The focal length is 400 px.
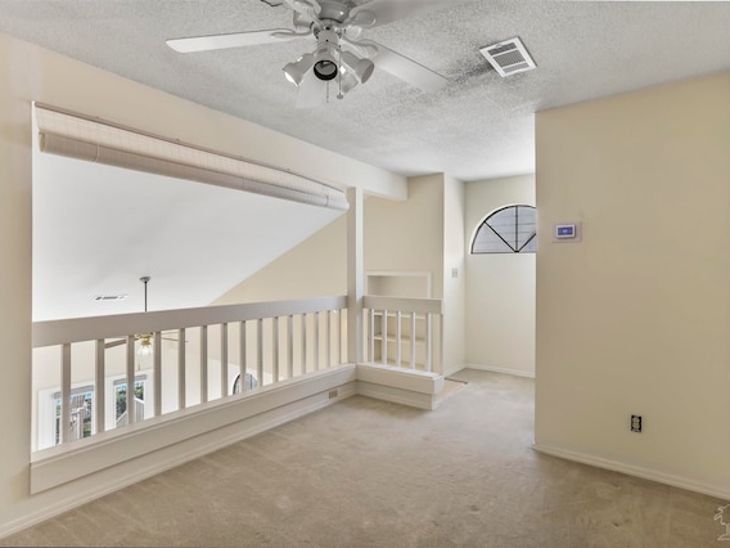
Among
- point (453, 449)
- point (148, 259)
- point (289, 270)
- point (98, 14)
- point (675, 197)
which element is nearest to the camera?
point (98, 14)

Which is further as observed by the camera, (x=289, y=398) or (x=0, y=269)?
(x=289, y=398)

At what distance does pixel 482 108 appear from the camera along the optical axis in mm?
2714

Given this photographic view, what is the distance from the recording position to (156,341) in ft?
8.50

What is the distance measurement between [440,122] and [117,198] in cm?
253

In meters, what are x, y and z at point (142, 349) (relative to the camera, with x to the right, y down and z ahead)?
(-2.47, 0.83, 4.46)

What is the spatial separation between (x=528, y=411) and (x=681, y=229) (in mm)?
1963

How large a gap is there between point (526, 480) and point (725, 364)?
129 cm

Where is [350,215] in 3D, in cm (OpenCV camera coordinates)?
(-15, -60, 408)

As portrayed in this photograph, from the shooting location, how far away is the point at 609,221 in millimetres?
2512

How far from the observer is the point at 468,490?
222cm

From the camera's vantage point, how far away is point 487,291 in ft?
16.5

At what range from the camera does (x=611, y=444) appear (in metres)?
2.49

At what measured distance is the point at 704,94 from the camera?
7.30 feet

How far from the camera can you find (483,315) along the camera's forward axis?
5055 millimetres

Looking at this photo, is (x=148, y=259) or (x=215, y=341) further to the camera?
(x=215, y=341)

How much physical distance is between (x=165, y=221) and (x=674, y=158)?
3894mm

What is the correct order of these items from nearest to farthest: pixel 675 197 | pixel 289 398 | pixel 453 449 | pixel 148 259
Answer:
pixel 675 197, pixel 453 449, pixel 289 398, pixel 148 259

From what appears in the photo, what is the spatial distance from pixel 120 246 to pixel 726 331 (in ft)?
14.9

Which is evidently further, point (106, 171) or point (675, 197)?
point (106, 171)

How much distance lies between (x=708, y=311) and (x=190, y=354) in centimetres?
740

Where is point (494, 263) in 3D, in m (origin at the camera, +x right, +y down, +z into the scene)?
(1.64, -0.14, 4.97)

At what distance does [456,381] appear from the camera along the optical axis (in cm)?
452
